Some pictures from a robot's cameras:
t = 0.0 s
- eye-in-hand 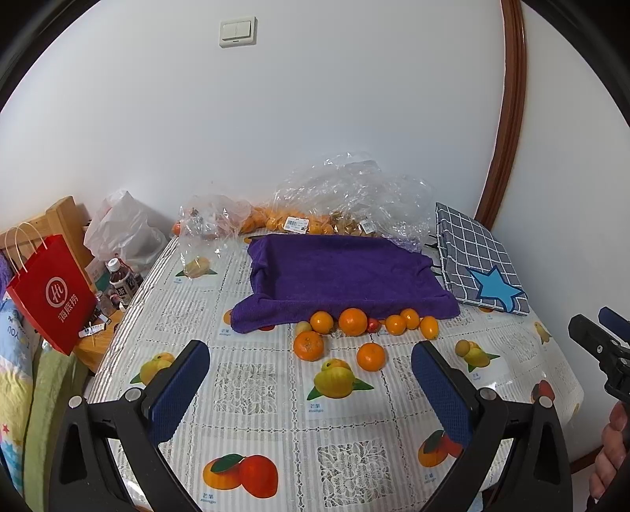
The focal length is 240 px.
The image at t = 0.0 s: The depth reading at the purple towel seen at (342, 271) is 476 millimetres.
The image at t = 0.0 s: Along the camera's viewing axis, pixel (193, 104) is 462 millimetres out.
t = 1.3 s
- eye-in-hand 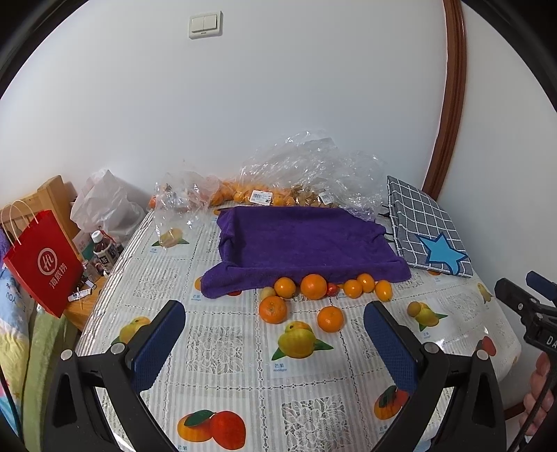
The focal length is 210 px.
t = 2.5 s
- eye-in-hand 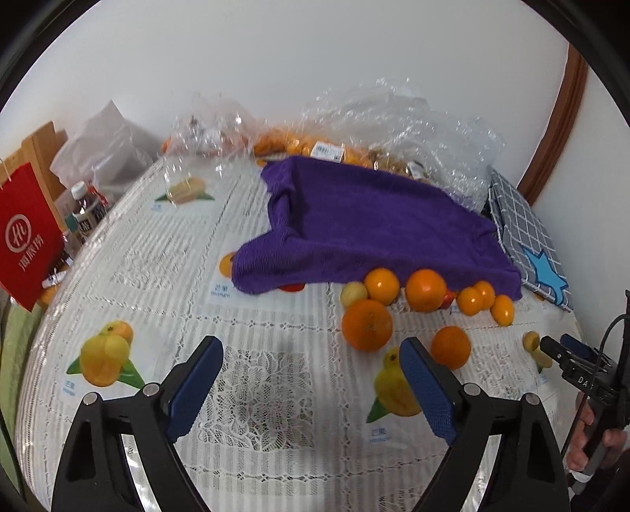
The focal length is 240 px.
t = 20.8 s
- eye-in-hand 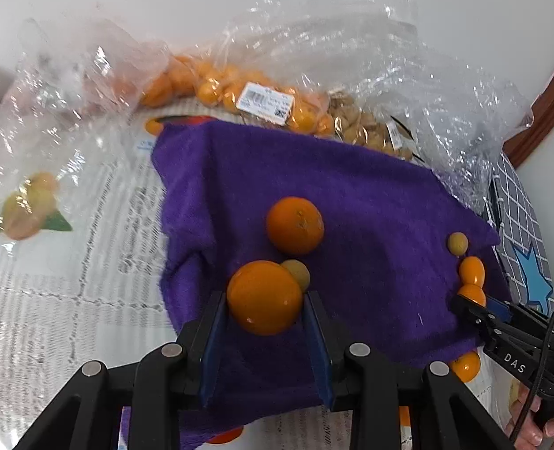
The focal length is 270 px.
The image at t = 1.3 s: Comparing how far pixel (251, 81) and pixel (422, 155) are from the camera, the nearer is pixel (251, 81).
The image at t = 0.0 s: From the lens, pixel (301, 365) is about 310 millimetres away.
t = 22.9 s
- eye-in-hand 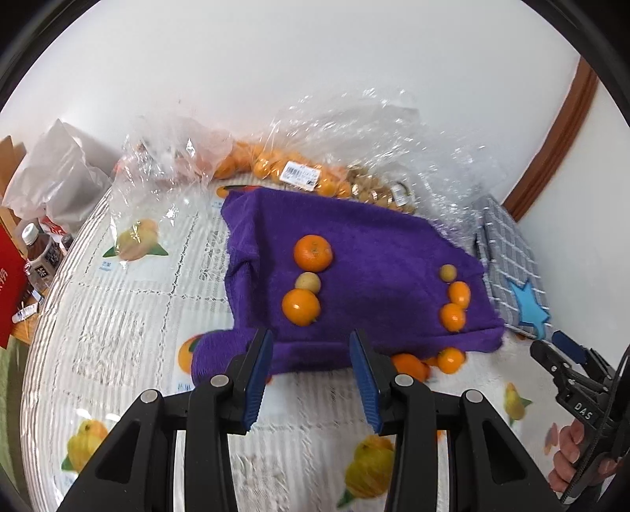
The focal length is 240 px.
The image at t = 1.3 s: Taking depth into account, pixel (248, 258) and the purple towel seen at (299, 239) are 121 millimetres apart.
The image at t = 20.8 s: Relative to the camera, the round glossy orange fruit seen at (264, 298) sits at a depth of 108 millimetres.
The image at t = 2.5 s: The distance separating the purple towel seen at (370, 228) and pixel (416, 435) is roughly 237 millimetres.
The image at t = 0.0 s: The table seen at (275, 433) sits 231 millimetres from the camera.
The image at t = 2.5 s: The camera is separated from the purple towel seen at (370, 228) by 296 millimetres.
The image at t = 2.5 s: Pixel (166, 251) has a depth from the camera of 220 millimetres.
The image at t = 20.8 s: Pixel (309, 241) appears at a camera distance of 182 millimetres.
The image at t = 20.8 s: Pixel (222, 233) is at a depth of 185 millimetres.
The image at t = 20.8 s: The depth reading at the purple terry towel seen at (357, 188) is 271 millimetres.
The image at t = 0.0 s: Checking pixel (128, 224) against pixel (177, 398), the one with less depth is pixel (177, 398).
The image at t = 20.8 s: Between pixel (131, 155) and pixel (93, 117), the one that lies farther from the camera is pixel (131, 155).
